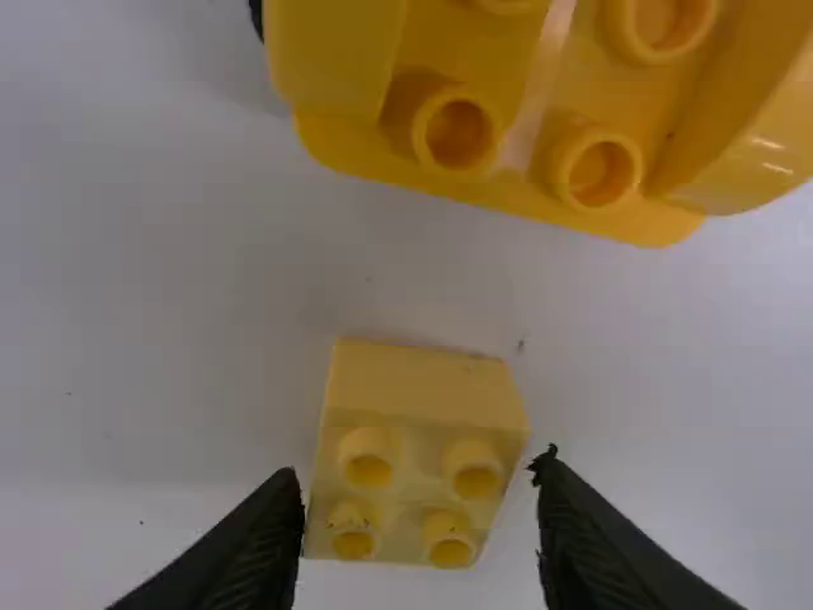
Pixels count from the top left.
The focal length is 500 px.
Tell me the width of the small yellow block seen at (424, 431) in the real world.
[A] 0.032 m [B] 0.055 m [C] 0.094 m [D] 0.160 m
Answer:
[A]
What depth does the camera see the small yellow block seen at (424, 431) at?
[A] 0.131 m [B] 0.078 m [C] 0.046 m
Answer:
[B]
